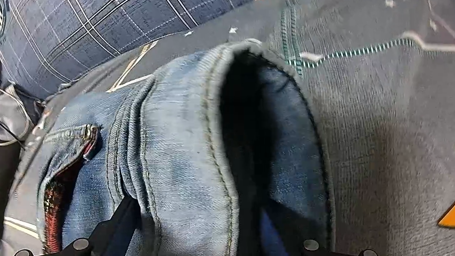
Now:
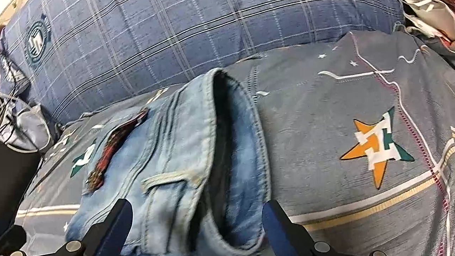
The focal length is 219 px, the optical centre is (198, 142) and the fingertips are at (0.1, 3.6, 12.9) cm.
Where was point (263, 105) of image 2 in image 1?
[316, 84]
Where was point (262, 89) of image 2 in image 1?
[307, 48]
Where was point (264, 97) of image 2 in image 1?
[314, 65]
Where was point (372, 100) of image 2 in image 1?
out of view
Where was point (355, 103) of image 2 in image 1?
[454, 108]
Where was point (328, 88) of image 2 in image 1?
[417, 65]
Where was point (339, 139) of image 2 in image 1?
[441, 181]
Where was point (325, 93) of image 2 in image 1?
[416, 74]
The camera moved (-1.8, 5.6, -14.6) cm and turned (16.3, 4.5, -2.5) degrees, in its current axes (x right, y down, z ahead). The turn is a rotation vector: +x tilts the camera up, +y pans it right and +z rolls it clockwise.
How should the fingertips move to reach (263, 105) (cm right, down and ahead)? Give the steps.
Match in image 1: (316, 84)
Lens distortion: noticeable, but triangulation still works here
With the camera's turn undone = (316, 84) rotated by (-16.3, -4.5, 2.5) degrees = (292, 153)
Disparity in y = 153 - 105 = 48 px
Pixels from centre = 153 - 142 = 11 px
Depth = (focal length × move down - pixels from centre × move ahead) / disparity = (219 × 5.6 - 11 × (-14.6)) / 48 = (1226.4 - (-160.6)) / 48 = 1387 / 48 = 28.9 cm
Right of the camera ≈ 9.0 cm
Down from the camera ≈ -5.1 cm
From the fingertips = (right, down, depth) - fingertips = (9.0, -5.1, 28.9) - (0.1, 3.6, 12.9) = (8.9, -8.7, 16.0) cm
Between the fingers? no
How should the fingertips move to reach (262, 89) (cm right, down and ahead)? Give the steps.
Match in image 1: (307, 48)
Lens distortion: too large to triangulate
Depth ≈ 32.3 cm
Right of the camera ≈ 9.9 cm
Down from the camera ≈ -8.3 cm
From the fingertips = (right, down, depth) - fingertips = (9.9, -8.3, 32.3) - (0.1, 3.6, 12.9) = (9.8, -11.9, 19.4) cm
Between the fingers? no
